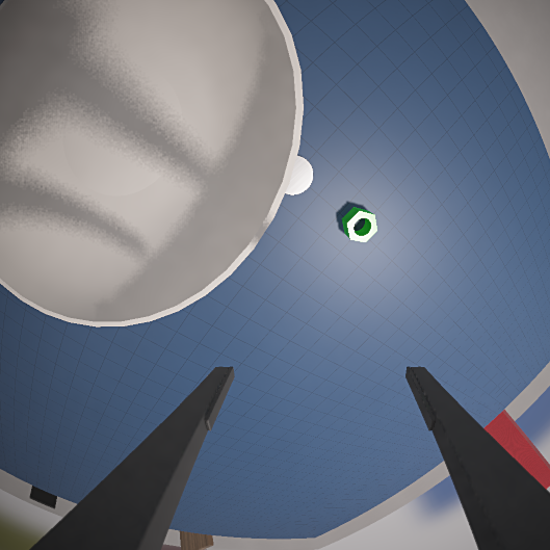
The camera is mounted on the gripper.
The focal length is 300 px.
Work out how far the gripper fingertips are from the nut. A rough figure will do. 11 cm
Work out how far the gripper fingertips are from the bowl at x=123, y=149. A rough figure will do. 15 cm
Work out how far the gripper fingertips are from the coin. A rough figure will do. 11 cm
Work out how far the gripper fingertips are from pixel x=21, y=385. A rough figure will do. 29 cm
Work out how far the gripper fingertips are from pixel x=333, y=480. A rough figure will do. 38 cm
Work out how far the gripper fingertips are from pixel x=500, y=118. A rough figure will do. 23 cm
